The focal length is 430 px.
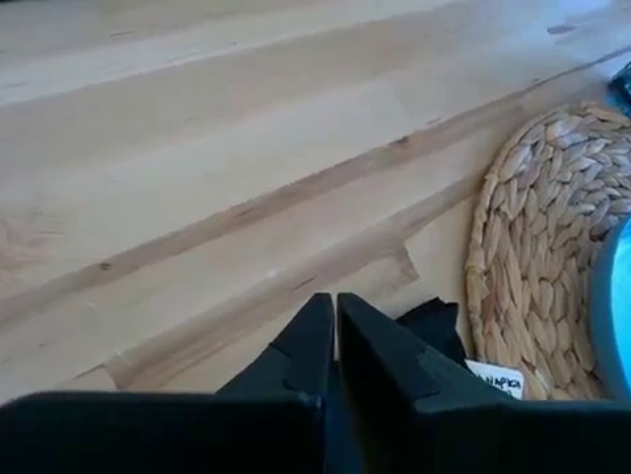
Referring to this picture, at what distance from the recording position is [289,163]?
245mm

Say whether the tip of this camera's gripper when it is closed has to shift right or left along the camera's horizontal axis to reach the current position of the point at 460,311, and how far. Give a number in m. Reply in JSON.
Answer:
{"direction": "right", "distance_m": 0.087}

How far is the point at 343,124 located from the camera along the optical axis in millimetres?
269

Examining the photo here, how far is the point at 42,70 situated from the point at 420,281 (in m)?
0.234

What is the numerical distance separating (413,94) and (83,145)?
21.4cm

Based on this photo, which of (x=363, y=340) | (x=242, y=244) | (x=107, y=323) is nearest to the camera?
(x=363, y=340)

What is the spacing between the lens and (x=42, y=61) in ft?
0.653

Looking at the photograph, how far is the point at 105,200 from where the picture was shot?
0.197 meters

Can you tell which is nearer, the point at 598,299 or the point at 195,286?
the point at 195,286

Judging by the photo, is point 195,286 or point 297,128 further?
point 297,128

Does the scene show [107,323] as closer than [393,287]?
Yes

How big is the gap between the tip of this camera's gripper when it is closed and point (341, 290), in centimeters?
13.1

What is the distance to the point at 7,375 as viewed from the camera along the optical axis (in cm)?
16.5

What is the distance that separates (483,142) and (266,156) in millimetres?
173

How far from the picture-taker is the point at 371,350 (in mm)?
73

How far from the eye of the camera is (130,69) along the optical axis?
217 mm

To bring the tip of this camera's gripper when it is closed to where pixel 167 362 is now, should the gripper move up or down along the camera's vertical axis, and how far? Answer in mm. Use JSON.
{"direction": "down", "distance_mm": 38}

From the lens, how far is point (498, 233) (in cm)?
29.0

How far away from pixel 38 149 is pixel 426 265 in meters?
0.222

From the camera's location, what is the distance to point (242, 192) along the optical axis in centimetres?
22.8

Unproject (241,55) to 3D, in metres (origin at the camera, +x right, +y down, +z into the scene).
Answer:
(-0.044, -0.106, 0.248)

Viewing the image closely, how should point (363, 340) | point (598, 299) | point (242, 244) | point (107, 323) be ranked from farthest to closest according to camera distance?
point (598, 299)
point (242, 244)
point (107, 323)
point (363, 340)

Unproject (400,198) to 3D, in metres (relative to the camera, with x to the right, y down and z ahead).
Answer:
(0.053, -0.025, 0.274)

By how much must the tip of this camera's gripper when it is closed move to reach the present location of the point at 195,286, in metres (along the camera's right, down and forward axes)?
(-0.063, 0.004, 0.096)

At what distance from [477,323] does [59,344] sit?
0.754 feet

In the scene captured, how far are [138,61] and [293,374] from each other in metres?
0.214

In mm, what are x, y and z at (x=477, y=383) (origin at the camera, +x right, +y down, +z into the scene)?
(24, 21, 63)
